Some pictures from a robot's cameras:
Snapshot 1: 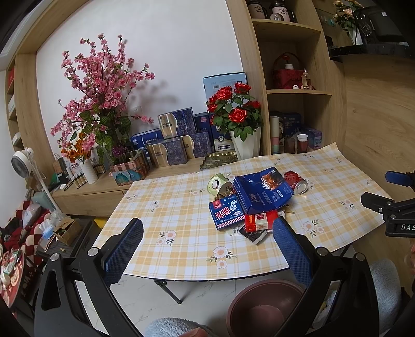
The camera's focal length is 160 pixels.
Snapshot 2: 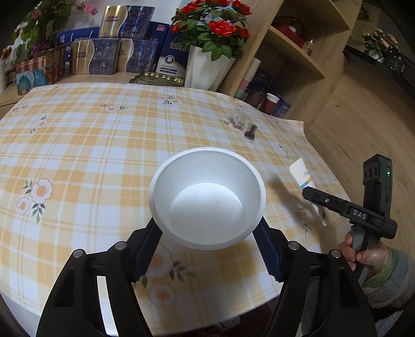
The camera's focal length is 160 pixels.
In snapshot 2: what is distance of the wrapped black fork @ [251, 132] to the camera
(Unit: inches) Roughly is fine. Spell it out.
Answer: Seventeen inches
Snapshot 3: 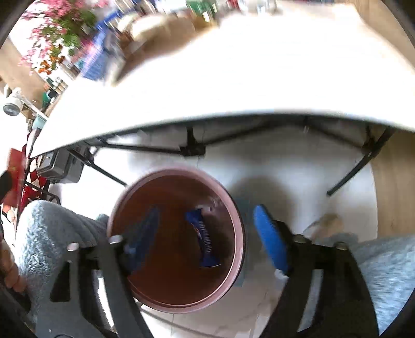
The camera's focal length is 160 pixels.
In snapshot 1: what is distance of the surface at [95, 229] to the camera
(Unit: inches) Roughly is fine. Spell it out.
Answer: Thirty-seven inches
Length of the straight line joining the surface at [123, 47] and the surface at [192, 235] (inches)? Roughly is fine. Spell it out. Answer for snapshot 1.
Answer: Fifty-one inches
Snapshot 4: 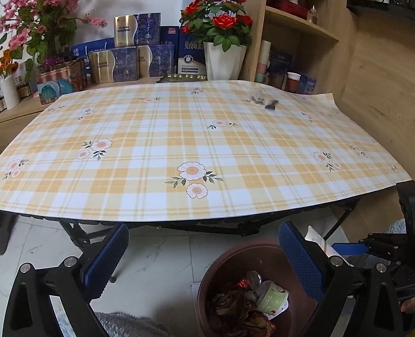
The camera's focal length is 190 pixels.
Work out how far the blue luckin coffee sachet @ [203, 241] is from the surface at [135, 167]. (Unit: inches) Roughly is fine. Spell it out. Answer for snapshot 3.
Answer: Twenty-two inches
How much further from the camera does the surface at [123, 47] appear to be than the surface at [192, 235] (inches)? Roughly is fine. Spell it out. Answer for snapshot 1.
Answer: Thirteen inches
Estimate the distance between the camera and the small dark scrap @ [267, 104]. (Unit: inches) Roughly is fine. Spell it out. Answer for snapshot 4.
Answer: Twenty-one inches
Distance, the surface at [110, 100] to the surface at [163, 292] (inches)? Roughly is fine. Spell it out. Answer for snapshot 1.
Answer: Forty-six inches
